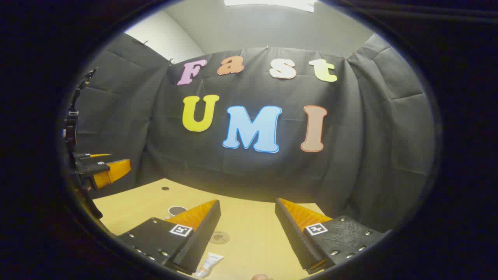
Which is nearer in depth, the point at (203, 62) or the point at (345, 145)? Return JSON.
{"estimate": "point at (345, 145)"}

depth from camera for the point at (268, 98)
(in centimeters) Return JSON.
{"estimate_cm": 72.6}

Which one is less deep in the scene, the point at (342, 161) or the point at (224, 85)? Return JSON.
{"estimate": "point at (342, 161)"}

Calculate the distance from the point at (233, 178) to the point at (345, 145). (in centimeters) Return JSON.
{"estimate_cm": 72.7}

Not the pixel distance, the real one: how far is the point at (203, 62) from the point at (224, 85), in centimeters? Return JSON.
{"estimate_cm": 44.0}

